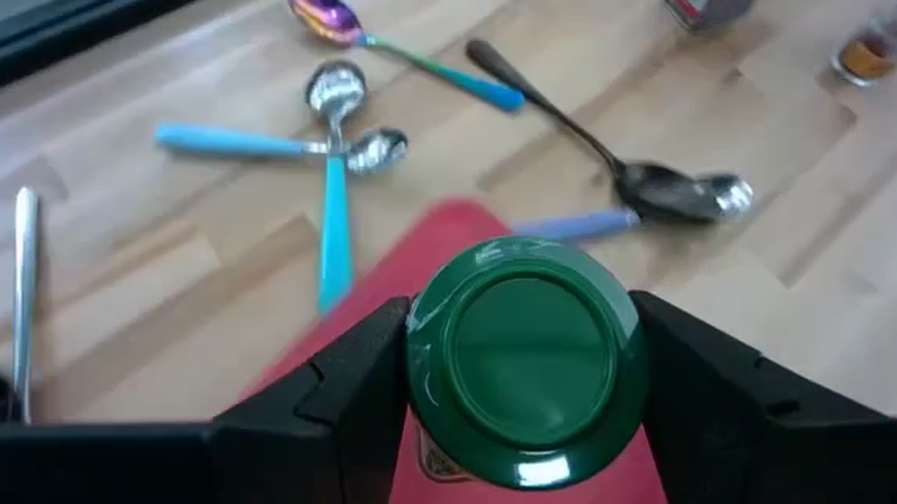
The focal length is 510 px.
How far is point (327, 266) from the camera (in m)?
0.278
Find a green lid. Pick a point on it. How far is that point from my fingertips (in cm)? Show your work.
Where the fingertips would meet: at (514, 315), depth ≈ 11.0 cm
Green lid: at (528, 351), depth ≈ 8.8 cm
Forward = object depth − fingertip depth = 8.8 − 11.0 = -2.2 cm
Right of the fingertips ≈ 0.0 cm
Down from the fingertips ≈ 0.3 cm
Total distance = √(forward² + right² + down²) = √((-2.2)² + 0.0² + 0.3²) = 2.2 cm
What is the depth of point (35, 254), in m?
0.278
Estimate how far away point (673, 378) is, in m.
0.079
